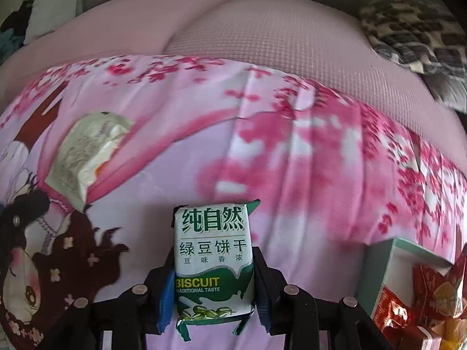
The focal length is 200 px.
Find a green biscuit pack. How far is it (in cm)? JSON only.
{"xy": [213, 252], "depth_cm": 9.8}
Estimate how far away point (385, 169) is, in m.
0.136
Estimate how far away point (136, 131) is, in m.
0.157
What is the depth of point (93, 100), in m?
0.175
